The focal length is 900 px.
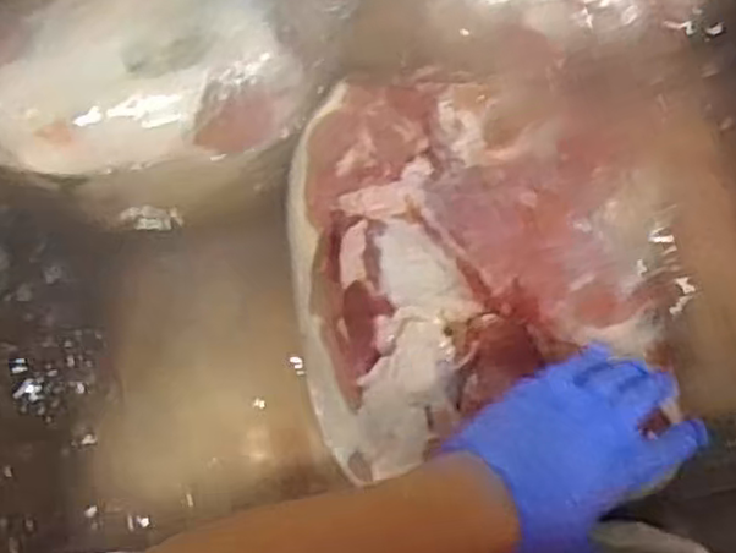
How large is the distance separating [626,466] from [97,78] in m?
0.447

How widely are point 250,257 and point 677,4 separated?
37.9 centimetres

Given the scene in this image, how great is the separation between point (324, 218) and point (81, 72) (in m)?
0.211

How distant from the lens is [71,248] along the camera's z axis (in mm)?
695

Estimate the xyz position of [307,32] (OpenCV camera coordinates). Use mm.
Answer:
(-44, -176, 647)

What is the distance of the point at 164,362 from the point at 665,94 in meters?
0.438

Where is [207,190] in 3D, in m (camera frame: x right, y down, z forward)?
(-0.123, -0.066, 0.685)

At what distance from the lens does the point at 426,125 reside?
0.663m

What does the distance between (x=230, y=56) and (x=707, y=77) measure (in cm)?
35.4

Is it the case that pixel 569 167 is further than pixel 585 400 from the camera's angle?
Yes

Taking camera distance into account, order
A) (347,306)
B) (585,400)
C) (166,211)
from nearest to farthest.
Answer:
(585,400), (347,306), (166,211)

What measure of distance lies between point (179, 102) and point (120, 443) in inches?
10.33

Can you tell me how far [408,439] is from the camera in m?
0.583

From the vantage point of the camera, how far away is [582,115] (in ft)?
2.265

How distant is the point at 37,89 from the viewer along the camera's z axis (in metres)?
0.662

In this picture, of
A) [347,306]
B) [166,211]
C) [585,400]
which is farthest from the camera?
[166,211]

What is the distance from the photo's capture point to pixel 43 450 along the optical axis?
688mm

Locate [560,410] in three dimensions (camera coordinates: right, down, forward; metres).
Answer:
(0.112, 0.078, 0.533)

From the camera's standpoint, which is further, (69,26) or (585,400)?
(69,26)

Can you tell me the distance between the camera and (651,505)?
2.264 feet

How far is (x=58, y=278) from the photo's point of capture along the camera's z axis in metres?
0.686

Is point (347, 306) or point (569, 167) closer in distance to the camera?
point (347, 306)

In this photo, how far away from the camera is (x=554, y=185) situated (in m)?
0.679
